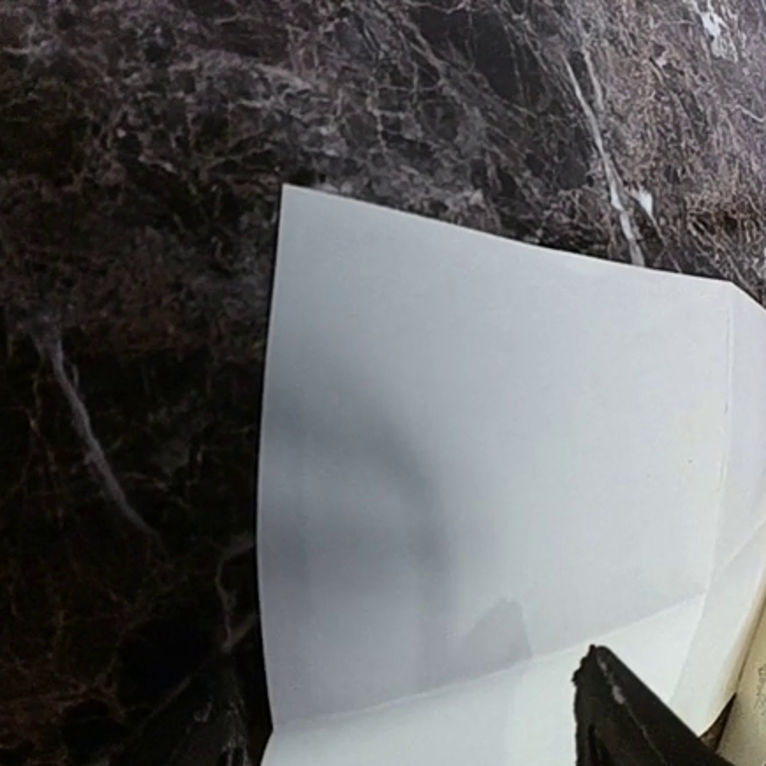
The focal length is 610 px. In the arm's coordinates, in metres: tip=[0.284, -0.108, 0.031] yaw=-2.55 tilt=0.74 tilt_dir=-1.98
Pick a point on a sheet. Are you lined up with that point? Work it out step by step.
Sheet: pixel (525, 441)
Going straight down, the gripper lands at: (352, 642)
Offset right in the image: about 0.046 m
Offset up in the image: about 0.034 m
Image right, in the arm's axes = (cos(yaw), sin(yaw)) = (cos(-2.55), sin(-2.55)) = (-0.830, -0.558)
Image up, in the arm's axes = (-sin(yaw), cos(yaw)) = (0.558, -0.830)
Move = offset right * image right + offset up * image up = 0.046 * (-0.830, -0.558) + 0.034 * (0.558, -0.830) = (-0.019, -0.054) m
New position = tip + move = (0.284, -0.108) + (-0.019, -0.054) = (0.265, -0.162) m
Length of the move = sqrt((-0.019)^2 + (-0.054)^2) = 0.057 m
Lined up (within 0.02 m)? 0.057 >= 0.02, so no
